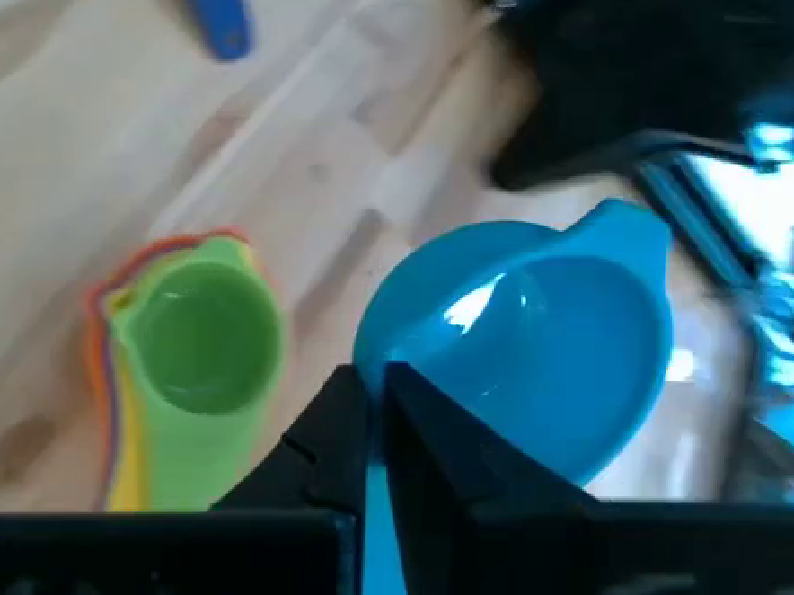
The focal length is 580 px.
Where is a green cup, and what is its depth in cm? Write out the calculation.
Pixel: (196, 322)
Endpoints: (136, 386), (283, 358)
Apparent size = sqrt((283 - 136)**2 + (386 - 358)**2) = 150 px
Actual size ~ 6.1 cm
Distance = focal length * actual size / apparent size = 580 * 6.1 / 150 = 23.6 cm
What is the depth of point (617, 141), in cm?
16.5
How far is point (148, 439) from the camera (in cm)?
21.3
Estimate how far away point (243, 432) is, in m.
0.228
